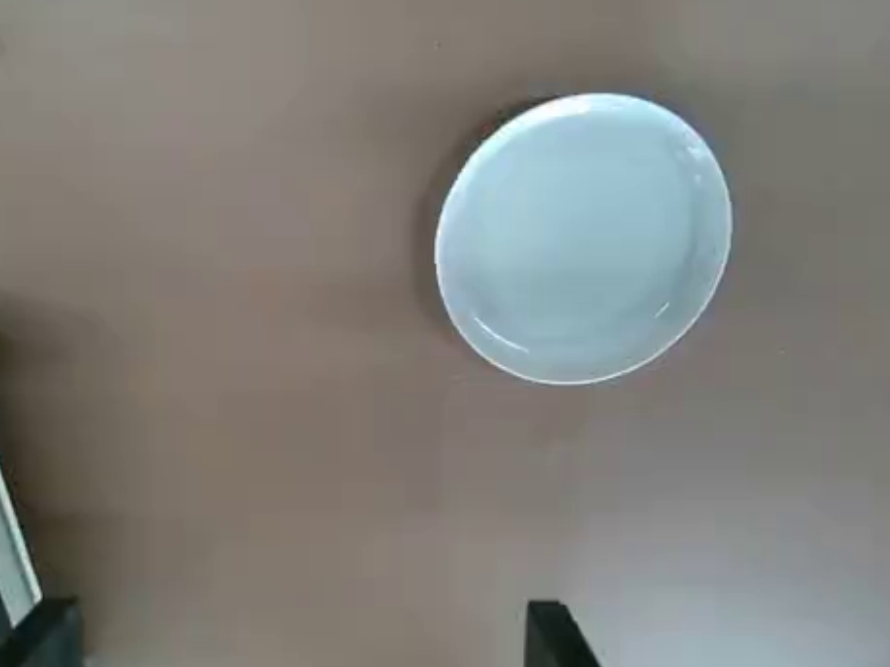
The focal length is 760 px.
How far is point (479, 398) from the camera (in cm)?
53.1
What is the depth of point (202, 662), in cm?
62.0
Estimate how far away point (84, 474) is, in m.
0.55
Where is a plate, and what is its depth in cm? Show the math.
Position in the image: (584, 235)
Opposite edges: (437, 240), (730, 240)
Apparent size = 730 - 437 = 293 px
Physical size ≈ 18.4 cm
Distance = focal length · physical size / apparent size = 760 · 18.4 / 293 = 47.7 cm
